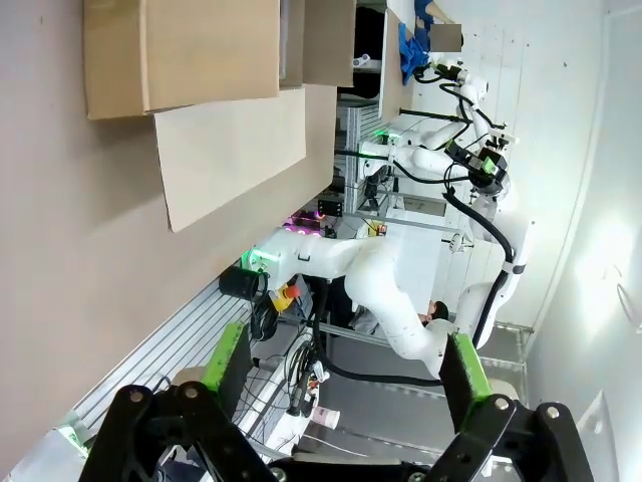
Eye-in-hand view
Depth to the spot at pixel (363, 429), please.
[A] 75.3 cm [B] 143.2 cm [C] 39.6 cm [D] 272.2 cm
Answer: [D] 272.2 cm
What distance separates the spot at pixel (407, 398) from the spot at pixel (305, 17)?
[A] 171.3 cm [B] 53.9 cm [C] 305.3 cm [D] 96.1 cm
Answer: [C] 305.3 cm
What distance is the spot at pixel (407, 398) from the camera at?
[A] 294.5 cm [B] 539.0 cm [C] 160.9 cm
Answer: [A] 294.5 cm
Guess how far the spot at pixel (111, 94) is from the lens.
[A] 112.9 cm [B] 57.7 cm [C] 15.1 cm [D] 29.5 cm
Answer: [D] 29.5 cm
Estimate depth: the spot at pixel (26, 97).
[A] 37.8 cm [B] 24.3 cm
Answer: [B] 24.3 cm
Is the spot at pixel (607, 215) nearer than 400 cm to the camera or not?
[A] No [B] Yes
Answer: [B] Yes
